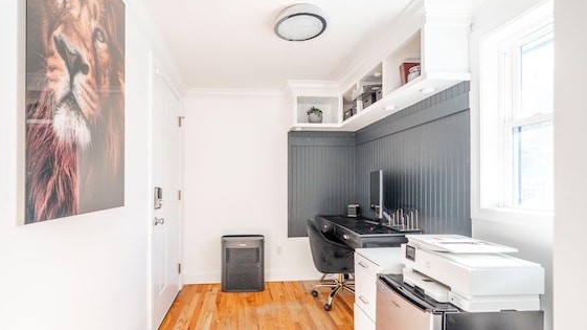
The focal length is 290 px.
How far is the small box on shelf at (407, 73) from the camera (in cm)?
223.0
